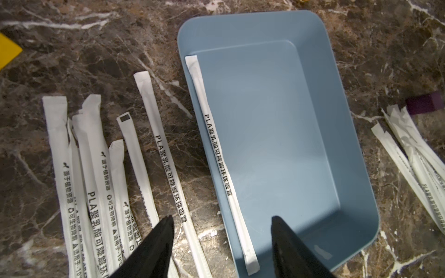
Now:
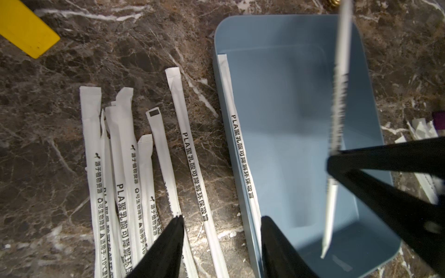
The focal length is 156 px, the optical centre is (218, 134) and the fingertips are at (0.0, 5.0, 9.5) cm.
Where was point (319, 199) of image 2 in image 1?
[298, 192]
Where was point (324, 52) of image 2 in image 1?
[295, 46]
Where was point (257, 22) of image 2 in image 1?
[224, 22]
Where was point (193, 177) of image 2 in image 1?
[168, 179]
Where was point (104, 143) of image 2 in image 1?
[72, 152]
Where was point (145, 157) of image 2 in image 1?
[117, 163]
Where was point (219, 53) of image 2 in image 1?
[188, 54]
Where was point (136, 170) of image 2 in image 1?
[107, 177]
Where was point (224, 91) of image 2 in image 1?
[195, 92]
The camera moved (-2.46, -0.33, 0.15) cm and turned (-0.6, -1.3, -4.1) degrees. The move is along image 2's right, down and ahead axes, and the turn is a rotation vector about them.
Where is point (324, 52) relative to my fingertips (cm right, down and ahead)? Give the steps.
Same point in image 1: (295, 46)
Lens distortion: small
With the camera's turn undone = (295, 46) rotated by (0.6, 1.3, 4.1) degrees = (306, 49)
Shift in x = 306 - 324 = -18 px
Pixels from centre = 306 - 218 = 88 px
Depth = (focal length * move right - pixels from centre * move ahead) / shift = (156 * (-2.46) - 88 * 0.15) / (-18) = (-383.76 - 13.2) / (-18) = -396.96 / (-18) = 22.1 cm
Right of the camera ~ 15.1 cm
Down from the camera ~ -11.0 cm
Offset = (right, down, depth) - fingertips = (15.1, -11.0, 22.1) - (0.0, 5.0, 9.5) = (15.1, -16.0, 12.6) cm
Would closing now pinch that exact spot? no
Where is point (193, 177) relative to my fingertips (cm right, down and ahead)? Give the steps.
Same point in image 1: (168, 179)
Lens distortion: small
With the camera's turn undone = (168, 179) rotated by (0.6, 1.3, 4.1) degrees = (169, 173)
Shift in x = 169 - 193 = -24 px
Pixels from centre = 169 - 218 = -49 px
Depth = (focal length * move right - pixels from centre * move ahead) / shift = (156 * (-2.46) - (-49) * 0.15) / (-24) = (-383.76 - (-7.35)) / (-24) = -376.41 / (-24) = 15.7 cm
Right of the camera ~ -2.6 cm
Down from the camera ~ 4.0 cm
Offset = (right, down, depth) - fingertips = (-2.6, 4.0, 15.7) - (0.0, 5.0, 9.5) = (-2.6, -1.0, 6.2) cm
Would closing now pinch that exact spot? no
